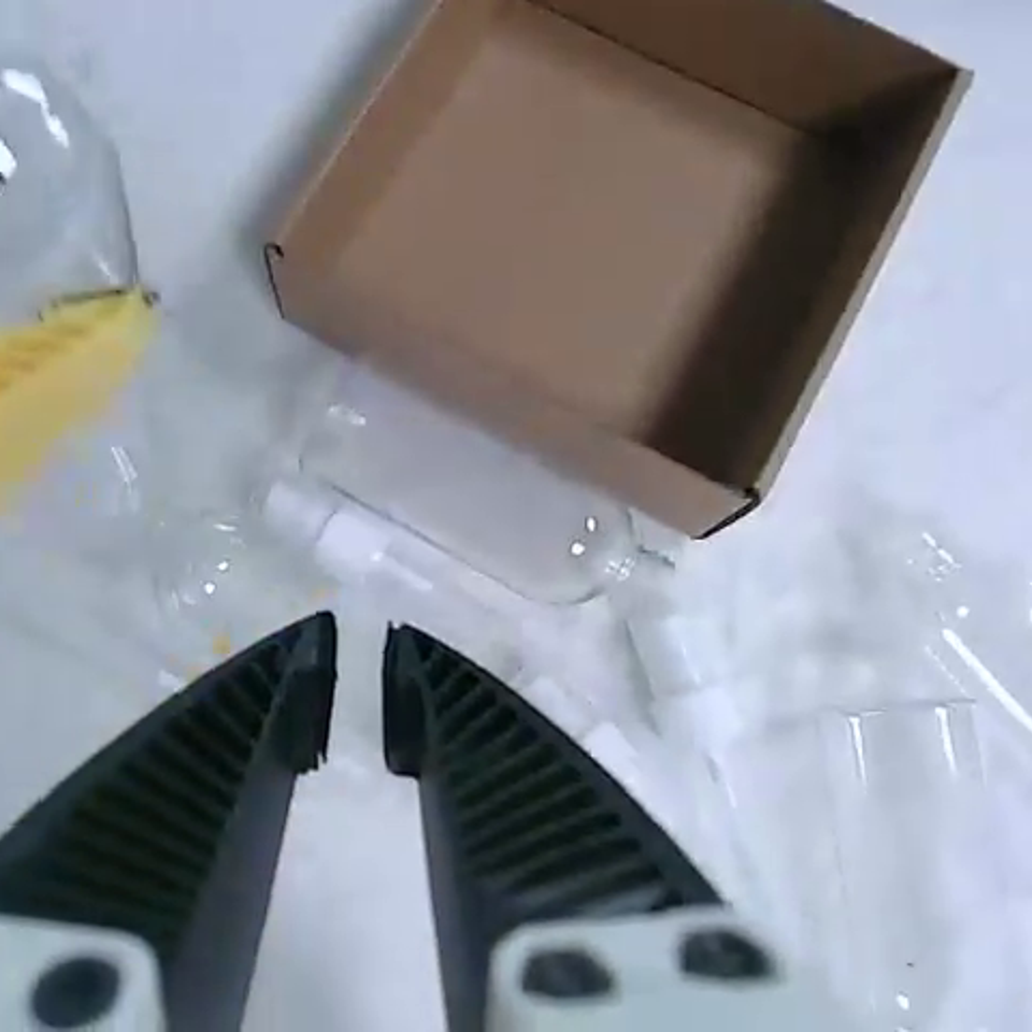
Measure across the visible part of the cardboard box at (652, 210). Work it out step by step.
True span: about 16.0 cm
Endpoints: (390, 71), (852, 316)
Span in pixels = sqrt((852 - 390)^2 + (316 - 71)^2) = 523 px
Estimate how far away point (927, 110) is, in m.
0.294
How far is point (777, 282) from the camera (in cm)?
33.1
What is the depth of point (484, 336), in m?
0.326
